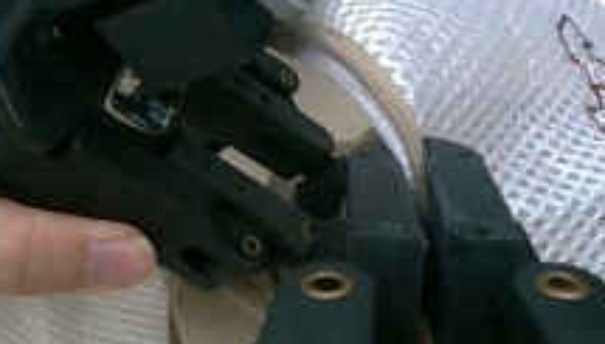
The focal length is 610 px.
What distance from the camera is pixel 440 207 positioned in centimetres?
8.6

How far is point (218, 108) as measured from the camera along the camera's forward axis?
0.578 feet

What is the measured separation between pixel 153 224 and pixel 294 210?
38 millimetres

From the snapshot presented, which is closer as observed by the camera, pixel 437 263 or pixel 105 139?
pixel 437 263

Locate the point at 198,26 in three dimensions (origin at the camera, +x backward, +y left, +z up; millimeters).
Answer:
(-118, 20, 28)

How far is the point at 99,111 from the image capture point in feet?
0.44

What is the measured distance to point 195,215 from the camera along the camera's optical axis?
0.470 feet

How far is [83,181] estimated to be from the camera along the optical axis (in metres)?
0.14

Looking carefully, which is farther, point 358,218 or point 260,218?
point 260,218

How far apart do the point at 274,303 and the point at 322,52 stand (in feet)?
0.19

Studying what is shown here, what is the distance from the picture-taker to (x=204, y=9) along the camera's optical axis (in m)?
0.11

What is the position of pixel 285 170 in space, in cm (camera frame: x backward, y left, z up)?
(-19.2, 0.5, 0.1)

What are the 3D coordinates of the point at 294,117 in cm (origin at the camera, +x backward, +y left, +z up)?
(-18.5, 0.2, 1.7)

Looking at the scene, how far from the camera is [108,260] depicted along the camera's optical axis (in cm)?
14.2

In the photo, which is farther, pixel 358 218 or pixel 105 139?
pixel 105 139

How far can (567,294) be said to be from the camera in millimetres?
70

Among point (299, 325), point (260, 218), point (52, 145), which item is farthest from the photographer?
point (260, 218)

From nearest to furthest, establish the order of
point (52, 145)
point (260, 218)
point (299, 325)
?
point (299, 325)
point (52, 145)
point (260, 218)

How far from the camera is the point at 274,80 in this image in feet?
0.61

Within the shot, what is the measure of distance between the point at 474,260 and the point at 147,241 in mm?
92

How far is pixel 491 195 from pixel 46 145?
0.09m

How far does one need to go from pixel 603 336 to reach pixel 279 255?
0.11 m
